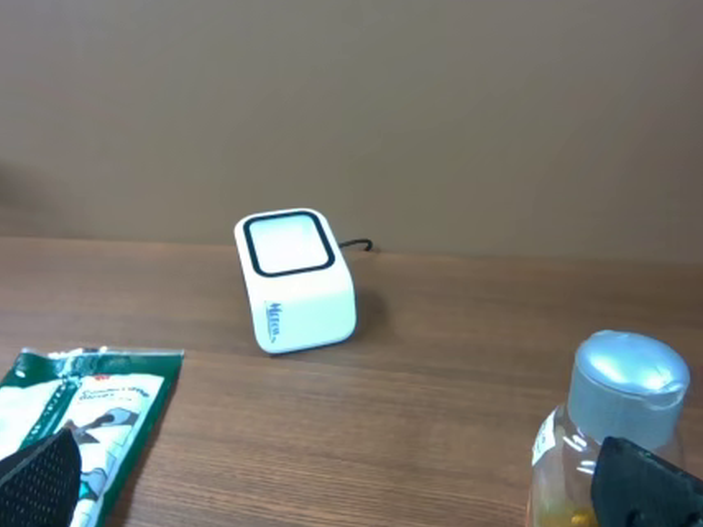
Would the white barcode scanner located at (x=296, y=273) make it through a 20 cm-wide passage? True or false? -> true
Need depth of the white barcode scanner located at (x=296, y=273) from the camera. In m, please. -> 0.448 m
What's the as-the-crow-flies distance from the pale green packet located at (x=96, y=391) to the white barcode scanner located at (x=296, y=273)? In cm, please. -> 17.7 cm
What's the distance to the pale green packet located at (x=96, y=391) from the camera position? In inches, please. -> 15.3 in
